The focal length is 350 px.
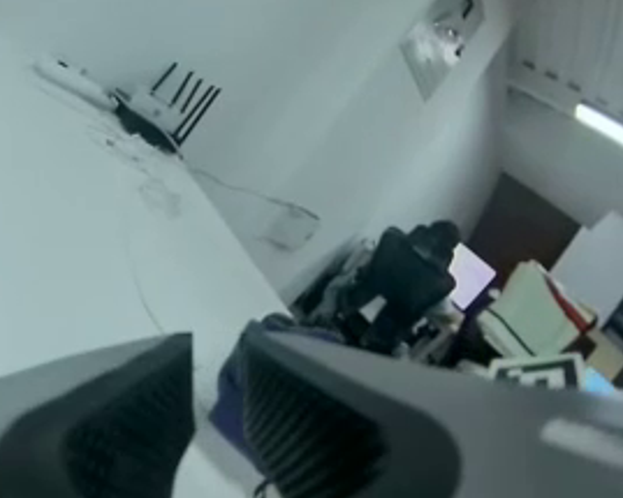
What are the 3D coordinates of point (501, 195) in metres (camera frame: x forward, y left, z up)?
(4.398, -2.402, 0.569)

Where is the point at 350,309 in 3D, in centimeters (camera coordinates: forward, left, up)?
(235.8, -25.4, -38.5)

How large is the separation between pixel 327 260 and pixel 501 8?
175.2 centimetres

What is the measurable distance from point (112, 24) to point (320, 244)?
148.2 centimetres

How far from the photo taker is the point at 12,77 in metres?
0.473

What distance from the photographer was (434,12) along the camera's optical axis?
1288mm

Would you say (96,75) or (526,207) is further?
(526,207)

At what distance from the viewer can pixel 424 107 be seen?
5.663 feet

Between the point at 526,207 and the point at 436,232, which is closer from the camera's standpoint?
the point at 436,232

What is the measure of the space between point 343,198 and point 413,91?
1.991 feet

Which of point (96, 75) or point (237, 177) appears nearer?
point (96, 75)

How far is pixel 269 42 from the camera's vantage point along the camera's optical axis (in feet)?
3.718

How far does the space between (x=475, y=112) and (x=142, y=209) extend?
2941 millimetres

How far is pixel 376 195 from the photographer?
2.005 m

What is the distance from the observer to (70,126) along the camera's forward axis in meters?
0.535

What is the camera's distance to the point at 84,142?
0.530 metres

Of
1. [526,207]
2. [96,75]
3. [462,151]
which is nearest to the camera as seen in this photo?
[96,75]

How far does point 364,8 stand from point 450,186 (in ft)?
7.431

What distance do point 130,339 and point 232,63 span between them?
3.551 ft

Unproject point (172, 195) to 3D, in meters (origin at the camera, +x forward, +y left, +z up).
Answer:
(0.667, 0.279, 0.103)

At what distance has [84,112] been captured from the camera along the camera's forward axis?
2.080 feet

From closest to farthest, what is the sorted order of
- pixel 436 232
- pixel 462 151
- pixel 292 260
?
pixel 292 260
pixel 436 232
pixel 462 151

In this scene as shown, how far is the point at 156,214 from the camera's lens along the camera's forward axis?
0.556m
